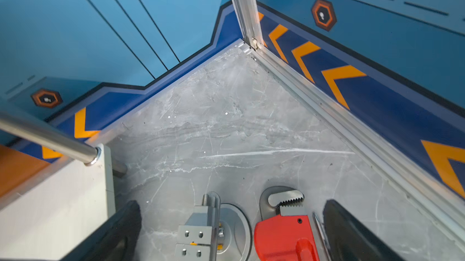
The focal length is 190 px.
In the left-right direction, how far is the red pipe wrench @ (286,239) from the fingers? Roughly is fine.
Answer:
Maybe 6 cm to the right.
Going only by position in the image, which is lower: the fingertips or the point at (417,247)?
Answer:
The point at (417,247) is lower in the image.
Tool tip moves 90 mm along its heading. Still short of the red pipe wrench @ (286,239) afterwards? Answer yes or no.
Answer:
No.
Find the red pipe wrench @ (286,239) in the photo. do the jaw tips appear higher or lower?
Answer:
The jaw tips are higher in the photo.
